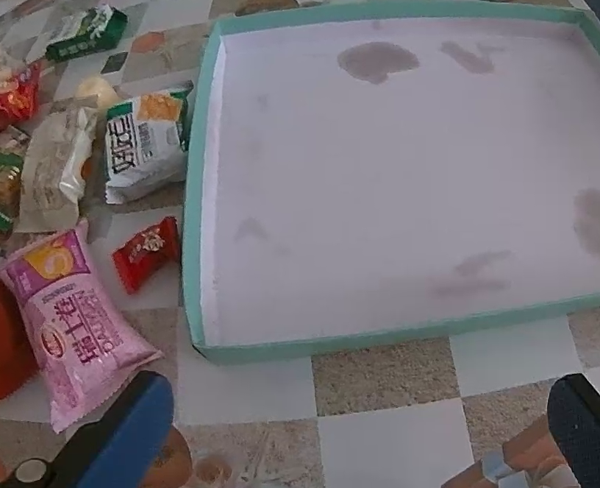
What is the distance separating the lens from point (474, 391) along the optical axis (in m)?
0.189

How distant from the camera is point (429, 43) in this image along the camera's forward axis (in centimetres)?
30.1

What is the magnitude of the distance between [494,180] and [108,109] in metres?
0.249

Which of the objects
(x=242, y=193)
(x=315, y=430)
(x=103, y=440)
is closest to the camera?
(x=103, y=440)

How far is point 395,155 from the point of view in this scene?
0.831 ft

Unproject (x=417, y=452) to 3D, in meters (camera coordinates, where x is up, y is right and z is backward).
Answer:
(-0.092, 0.049, -0.179)

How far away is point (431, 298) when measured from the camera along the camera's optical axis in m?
0.212

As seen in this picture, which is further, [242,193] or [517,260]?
[242,193]

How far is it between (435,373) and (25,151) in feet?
0.957

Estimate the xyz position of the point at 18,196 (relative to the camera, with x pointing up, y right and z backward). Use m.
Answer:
(0.032, -0.196, -0.269)

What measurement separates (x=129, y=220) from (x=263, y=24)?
163 mm

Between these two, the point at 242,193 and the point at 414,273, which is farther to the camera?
the point at 242,193

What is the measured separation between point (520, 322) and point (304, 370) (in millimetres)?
104

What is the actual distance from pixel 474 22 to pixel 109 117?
26.9 centimetres

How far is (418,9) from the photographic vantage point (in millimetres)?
289

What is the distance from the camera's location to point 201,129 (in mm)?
248

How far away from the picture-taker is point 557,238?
21.9 cm

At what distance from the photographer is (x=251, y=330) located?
21.4cm

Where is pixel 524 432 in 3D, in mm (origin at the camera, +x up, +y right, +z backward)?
(-87, 100, -176)

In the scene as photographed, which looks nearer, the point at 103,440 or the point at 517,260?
the point at 103,440

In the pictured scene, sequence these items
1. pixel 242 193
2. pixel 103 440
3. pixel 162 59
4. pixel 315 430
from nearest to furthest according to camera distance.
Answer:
pixel 103 440 → pixel 315 430 → pixel 242 193 → pixel 162 59

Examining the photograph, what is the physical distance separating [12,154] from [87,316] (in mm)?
162

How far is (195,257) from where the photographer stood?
0.209 m
